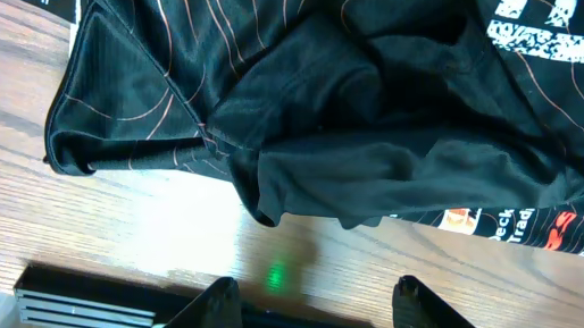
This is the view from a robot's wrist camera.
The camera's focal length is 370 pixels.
> If I'm looking through this camera, how far away is the bunched cloth at (383, 131)?
Options: 27 cm | 7 cm | 17 cm | 11 cm
17 cm
> how much farther is the black rail at (122, 300) compared to the spot at (260, 9)
Options: 15 cm | 32 cm
15 cm
> How far off is the spot at (260, 9) from the spot at (223, 59)? Round it.
3 cm
> Report the depth value at the spot at (549, 233).
Options: 16 cm | 24 cm | 37 cm
24 cm
> Need depth of the spot at (32, 266) from the camera.
Options: 19 cm | 30 cm | 49 cm
30 cm
> Report the depth value at the spot at (480, 117).
Options: 29 cm | 18 cm | 11 cm | 46 cm
18 cm
